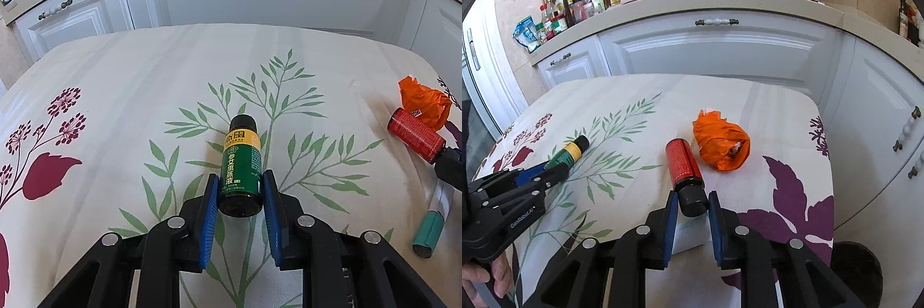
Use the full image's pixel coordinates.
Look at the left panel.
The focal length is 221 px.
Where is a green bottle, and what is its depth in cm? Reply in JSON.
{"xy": [240, 168], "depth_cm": 11.3}
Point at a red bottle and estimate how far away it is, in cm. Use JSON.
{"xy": [415, 136], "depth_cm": 13.5}
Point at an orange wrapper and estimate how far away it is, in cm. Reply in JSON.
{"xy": [424, 100], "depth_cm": 13.6}
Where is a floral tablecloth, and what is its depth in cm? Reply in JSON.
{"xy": [111, 85], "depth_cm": 21.9}
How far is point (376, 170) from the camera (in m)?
0.139
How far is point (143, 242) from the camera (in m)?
0.070
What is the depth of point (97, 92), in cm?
21.4
